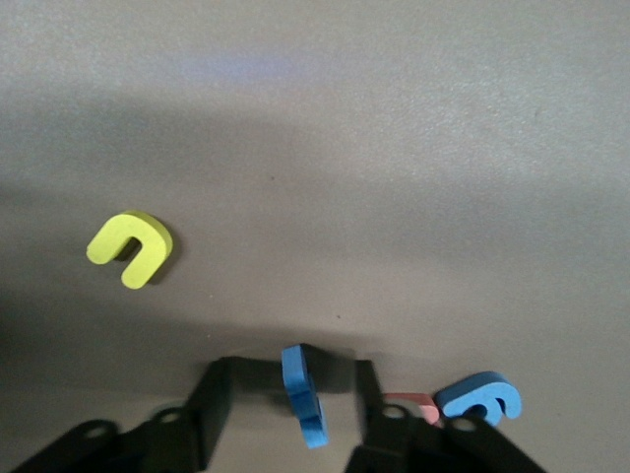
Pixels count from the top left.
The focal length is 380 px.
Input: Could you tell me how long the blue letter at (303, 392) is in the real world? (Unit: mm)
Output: 38 mm.
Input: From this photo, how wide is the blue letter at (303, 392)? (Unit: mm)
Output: 10 mm.
